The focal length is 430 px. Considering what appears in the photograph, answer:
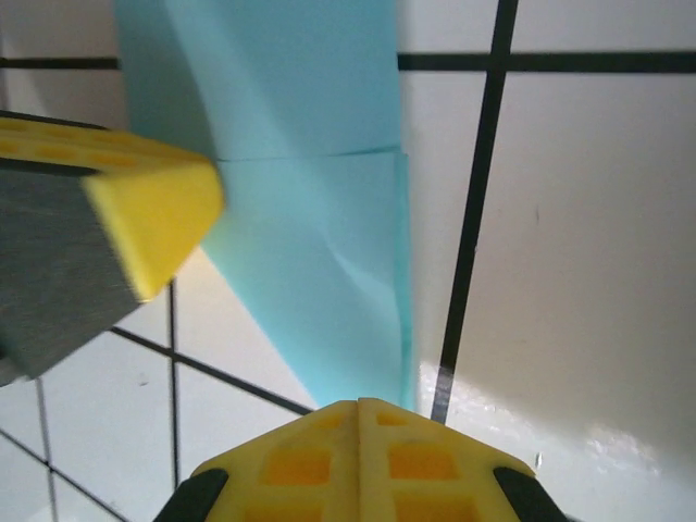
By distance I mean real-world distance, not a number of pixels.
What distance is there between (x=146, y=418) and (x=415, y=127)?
157 millimetres

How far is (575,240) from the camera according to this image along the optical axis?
3.48 inches

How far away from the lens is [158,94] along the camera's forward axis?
13.6 centimetres

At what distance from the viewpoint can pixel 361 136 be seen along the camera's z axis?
0.348 ft

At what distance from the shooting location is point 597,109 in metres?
0.082

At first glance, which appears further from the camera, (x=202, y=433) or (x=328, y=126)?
(x=202, y=433)

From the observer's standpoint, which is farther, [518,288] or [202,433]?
[202,433]

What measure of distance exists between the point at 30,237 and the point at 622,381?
5.07 inches

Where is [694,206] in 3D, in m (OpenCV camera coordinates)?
(0.063, -0.011, 0.078)

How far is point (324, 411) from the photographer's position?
84 millimetres

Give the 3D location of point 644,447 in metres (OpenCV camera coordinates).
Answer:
(0.063, 0.038, 0.090)

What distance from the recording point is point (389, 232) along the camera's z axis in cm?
10.7

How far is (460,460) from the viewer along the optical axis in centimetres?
6.5

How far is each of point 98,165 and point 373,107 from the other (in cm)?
6.6

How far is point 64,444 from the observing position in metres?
0.216

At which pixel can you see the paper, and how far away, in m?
[311,249], 0.120 m

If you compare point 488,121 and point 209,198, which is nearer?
point 488,121

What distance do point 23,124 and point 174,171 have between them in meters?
0.047
